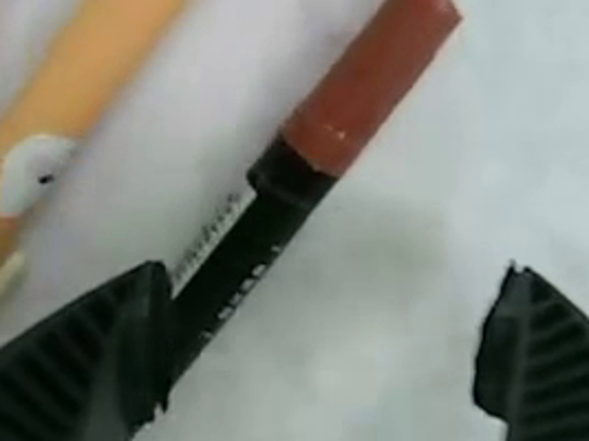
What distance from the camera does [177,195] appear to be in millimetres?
136

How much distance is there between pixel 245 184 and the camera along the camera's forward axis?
0.134 metres

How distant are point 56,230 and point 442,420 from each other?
61mm

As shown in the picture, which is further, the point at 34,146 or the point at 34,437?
the point at 34,146

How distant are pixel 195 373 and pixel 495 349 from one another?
0.147 ft

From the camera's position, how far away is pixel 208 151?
0.134 metres

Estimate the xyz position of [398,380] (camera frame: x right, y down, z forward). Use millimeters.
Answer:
(14, 22, 142)

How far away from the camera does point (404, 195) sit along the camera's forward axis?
0.441ft

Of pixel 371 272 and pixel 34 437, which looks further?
pixel 371 272

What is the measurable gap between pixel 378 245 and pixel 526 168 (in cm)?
2.2

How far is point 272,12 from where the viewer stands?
0.421ft

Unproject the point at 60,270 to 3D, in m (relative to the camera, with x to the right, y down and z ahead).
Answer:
(-0.033, 0.007, 0.141)

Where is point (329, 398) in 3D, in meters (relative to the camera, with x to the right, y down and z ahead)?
(0.005, 0.025, 0.144)

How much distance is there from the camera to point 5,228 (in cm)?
13.5

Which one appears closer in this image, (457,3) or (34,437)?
(34,437)

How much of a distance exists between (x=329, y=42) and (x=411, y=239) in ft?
0.094

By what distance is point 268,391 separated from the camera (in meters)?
0.144

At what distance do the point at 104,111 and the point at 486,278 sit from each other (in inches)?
2.22

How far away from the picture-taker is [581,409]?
4.17 inches

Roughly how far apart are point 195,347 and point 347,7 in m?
0.051

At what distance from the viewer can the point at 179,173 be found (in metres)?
0.135
